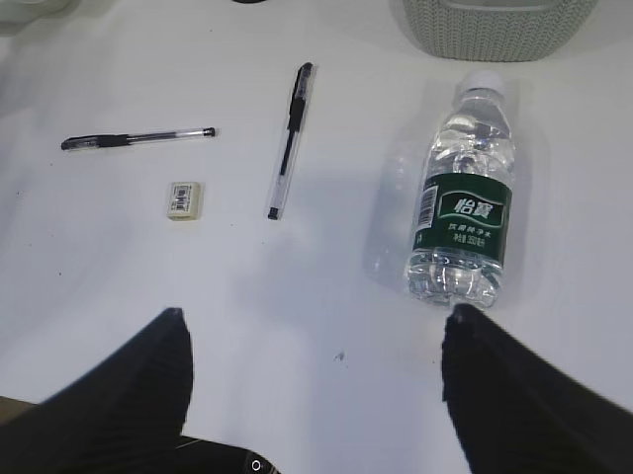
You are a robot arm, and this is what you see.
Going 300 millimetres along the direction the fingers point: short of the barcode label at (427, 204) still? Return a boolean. False
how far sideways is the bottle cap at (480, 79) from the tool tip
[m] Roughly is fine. Right by 0.13 metres.
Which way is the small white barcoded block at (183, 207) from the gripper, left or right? Left.
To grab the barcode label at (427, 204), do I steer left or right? Right.
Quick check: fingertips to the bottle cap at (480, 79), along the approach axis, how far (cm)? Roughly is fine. Approximately 27 centimetres.
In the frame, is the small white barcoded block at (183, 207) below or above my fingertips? Above.
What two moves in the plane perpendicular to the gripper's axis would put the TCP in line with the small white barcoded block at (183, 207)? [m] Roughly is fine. Left by 0.10 metres / down by 0.09 metres.
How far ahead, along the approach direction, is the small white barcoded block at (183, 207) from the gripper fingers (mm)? Approximately 280 millimetres.
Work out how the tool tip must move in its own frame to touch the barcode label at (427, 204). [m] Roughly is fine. Right by 0.08 metres / down by 0.06 metres / forward by 0.20 metres.
